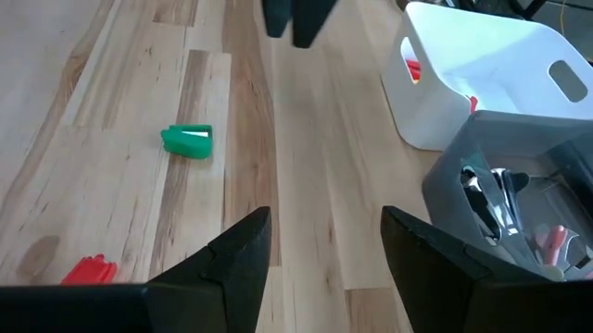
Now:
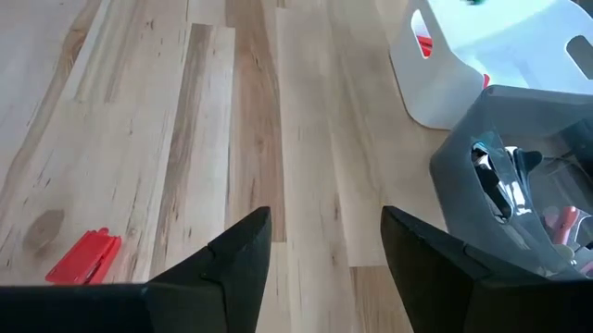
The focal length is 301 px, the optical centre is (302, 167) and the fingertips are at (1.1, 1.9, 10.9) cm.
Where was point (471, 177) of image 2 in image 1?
[461, 198]
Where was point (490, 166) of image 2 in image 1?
[479, 187]
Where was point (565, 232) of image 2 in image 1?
[555, 252]
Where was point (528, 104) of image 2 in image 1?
[513, 127]
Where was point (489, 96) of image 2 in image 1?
[476, 120]
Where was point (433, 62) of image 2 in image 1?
[421, 86]
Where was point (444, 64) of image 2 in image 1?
[431, 88]
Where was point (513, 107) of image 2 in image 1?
[500, 130]
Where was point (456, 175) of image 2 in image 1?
[447, 196]
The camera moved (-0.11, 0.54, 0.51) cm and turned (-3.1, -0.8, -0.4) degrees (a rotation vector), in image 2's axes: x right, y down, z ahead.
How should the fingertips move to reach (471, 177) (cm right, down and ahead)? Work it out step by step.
Match in image 1: (461, 198)
Lens distortion: small
Without the rotation = (461, 198) rotated by (3.1, 0.8, 0.4) degrees = (466, 183)
Parallax in y = 183 − 177 = 6 px, too small to triangulate
Estimated depth ≈ 21.6 cm
Right of the camera = (x − centre x) × depth / focal length = (471 − 302) × 21.6 / 301 = 12.1 cm
Down from the camera = (y − centre y) × depth / focal length = (177 − 167) × 21.6 / 301 = 0.7 cm
Offset = (right, down, depth) − fingertips = (12.1, 0.7, 21.6) − (1.1, 1.9, 10.9) = (11.0, -1.2, 10.7) cm
Would the fingertips close on that exact spot? no
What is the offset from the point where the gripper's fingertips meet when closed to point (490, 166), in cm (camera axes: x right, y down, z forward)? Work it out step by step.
Match in image 1: (479, 187)
Lens distortion: small
Without the rotation = (479, 187) rotated by (3.1, 0.8, 0.4) degrees = (484, 172)
Parallax in x = 484 − 490 = -6 px, too small to triangulate
Estimated depth ≈ 19.9 cm
Right of the camera ≈ 12.6 cm
Down from the camera ≈ -0.1 cm
Offset = (right, down, depth) − fingertips = (12.6, -0.1, 19.9) − (1.1, 1.9, 10.9) = (11.5, -2.0, 9.0) cm
Would the fingertips close on that exact spot? no
